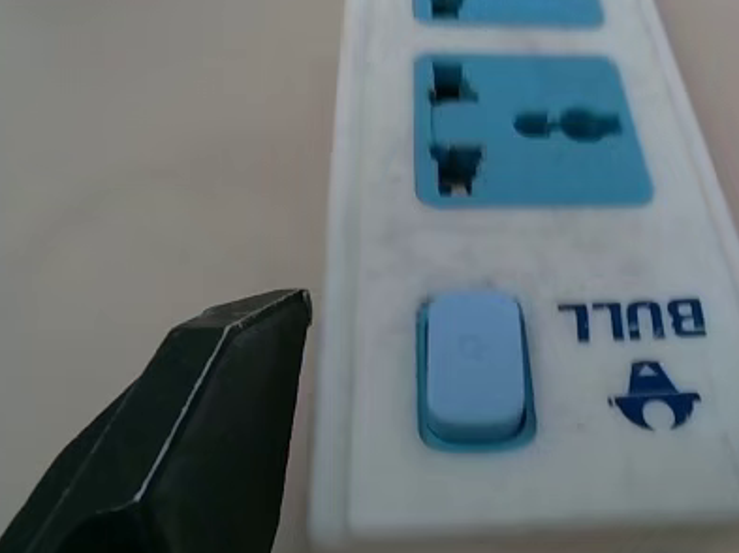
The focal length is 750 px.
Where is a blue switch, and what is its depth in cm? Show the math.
Location: (476, 388)
Endpoints: (473, 290), (478, 448)
Size in pixels = √((478 - 473)² + (448 - 290)²) = 158 px
True size ≈ 1.8 cm
Depth = focal length · true size / size in pixels = 750 · 1.8 / 158 = 8.5 cm
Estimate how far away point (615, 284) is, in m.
0.09
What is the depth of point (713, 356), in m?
0.09
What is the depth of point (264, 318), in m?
0.09
